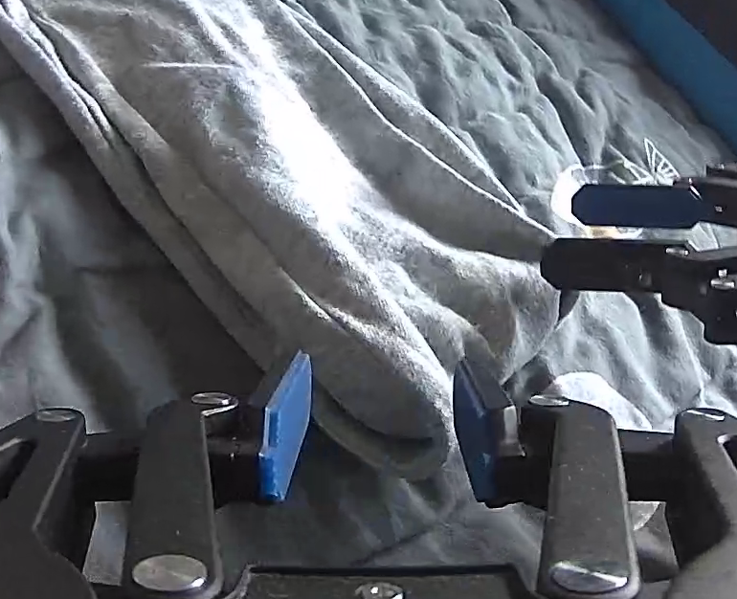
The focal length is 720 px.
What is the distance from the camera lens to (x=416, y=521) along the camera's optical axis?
0.22 meters

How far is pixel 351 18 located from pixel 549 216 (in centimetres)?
16.1

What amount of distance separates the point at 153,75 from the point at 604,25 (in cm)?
41.3

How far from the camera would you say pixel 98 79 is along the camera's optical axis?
0.824 feet

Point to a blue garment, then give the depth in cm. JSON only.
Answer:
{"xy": [670, 25], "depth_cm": 52.2}

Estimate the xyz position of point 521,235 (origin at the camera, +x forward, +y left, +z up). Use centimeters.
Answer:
(27.6, -6.0, 2.4)

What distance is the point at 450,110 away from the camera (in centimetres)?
36.8

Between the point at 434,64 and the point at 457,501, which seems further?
the point at 434,64

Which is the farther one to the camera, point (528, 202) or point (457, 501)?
point (528, 202)

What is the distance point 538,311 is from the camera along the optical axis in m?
0.26

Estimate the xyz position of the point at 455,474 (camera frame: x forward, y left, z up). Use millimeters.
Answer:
(235, -29, -59)

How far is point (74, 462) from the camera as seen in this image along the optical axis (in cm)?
8.3

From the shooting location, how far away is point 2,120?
23.7cm

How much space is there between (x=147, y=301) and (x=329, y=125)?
11.3 cm

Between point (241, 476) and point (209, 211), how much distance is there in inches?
5.88

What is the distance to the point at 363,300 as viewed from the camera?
0.21m

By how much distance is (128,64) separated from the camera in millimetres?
259

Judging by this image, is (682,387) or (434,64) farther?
(434,64)
